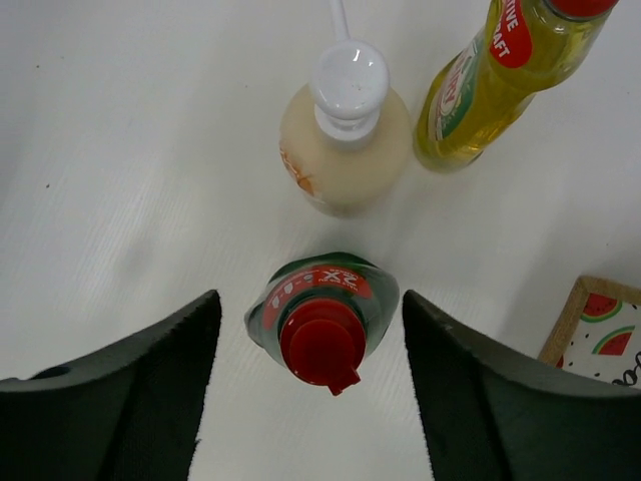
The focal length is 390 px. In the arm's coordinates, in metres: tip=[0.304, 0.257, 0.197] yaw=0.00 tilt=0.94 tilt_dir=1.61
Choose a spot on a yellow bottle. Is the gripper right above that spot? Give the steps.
Yellow bottle: at (533, 42)
Where the gripper would land: (310, 297)
Error right in the picture ≈ 0.092 m
Error up in the picture ≈ 0.106 m
Picture right, in the arm's axes = (cos(yaw), sin(yaw)) = (cos(0.00), sin(0.00)) = (1.000, 0.000)
Picture up, in the arm's axes = (-sin(yaw), cos(yaw)) = (0.000, 1.000)
Move = error right × picture right + error up × picture up = 0.092 × (1.000, 0.000) + 0.106 × (0.000, 1.000) = (0.092, 0.106) m
Goal = tip + move = (0.304, 0.257) + (0.092, 0.106) = (0.396, 0.363) m
Distance to move = √(0.092² + 0.106²) = 0.140 m
Lined up (within 0.02 m)? 0.140 ≥ 0.02, so no
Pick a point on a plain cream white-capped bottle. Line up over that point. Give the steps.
Plain cream white-capped bottle: at (337, 137)
Where the gripper would land: (310, 297)
Error right in the picture ≈ 0.010 m
Error up in the picture ≈ 0.071 m
Picture right, in the arm's axes = (cos(yaw), sin(yaw)) = (cos(0.00), sin(0.00)) = (1.000, 0.000)
Picture up, in the arm's axes = (-sin(yaw), cos(yaw)) = (0.000, 1.000)
Move = error right × picture right + error up × picture up = 0.010 × (1.000, 0.000) + 0.071 × (0.000, 1.000) = (0.010, 0.071) m
Goal = tip + move = (0.304, 0.257) + (0.010, 0.071) = (0.314, 0.328) m
Distance to move = √(0.010² + 0.071²) = 0.072 m
Lined up before the move (within 0.02 m)? 0.072 ≥ 0.02, so no
